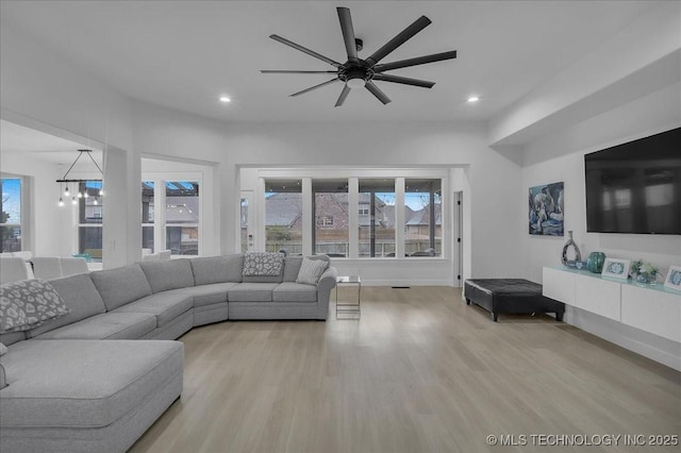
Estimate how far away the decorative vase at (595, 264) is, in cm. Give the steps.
Edges: (595, 251), (595, 273)
Real size: about 25.2 cm
Size in pixels = 273 - 251 = 22 px
Focal length: about 330 px
Depth = focal length * real size / size in pixels = 330 * 25.2 / 22 = 378.0 cm
